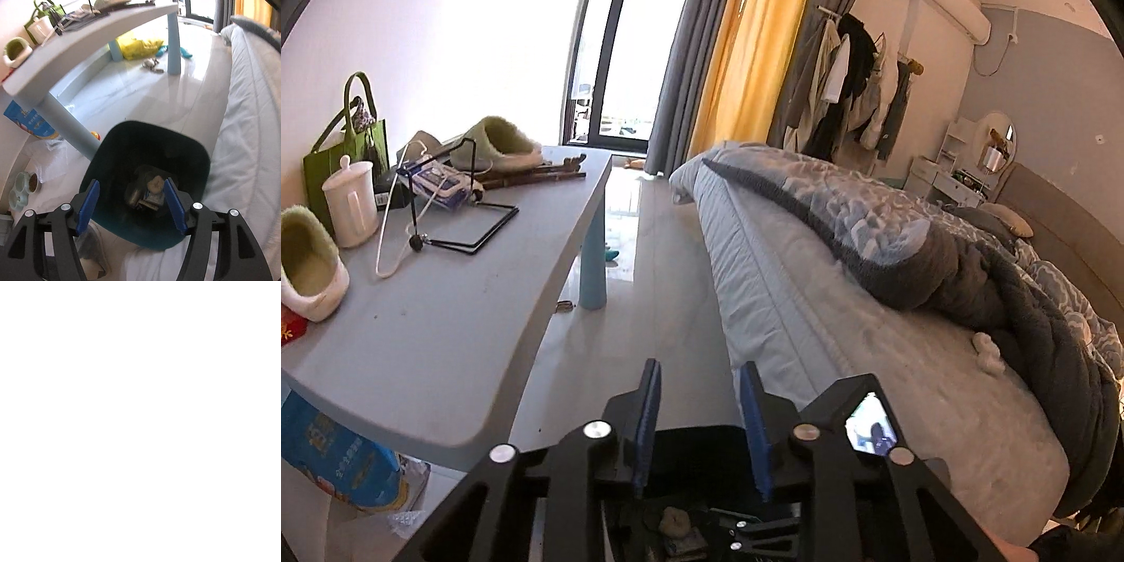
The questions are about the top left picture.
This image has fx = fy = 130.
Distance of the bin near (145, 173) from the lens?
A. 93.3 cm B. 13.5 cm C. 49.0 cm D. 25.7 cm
C

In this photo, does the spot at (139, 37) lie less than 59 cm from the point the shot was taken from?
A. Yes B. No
B

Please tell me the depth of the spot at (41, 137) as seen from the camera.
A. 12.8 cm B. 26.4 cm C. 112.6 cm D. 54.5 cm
D

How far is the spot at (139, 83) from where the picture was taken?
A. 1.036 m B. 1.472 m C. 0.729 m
C

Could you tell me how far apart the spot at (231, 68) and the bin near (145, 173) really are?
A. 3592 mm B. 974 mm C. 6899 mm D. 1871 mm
B

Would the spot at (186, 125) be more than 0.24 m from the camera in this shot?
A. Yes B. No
A

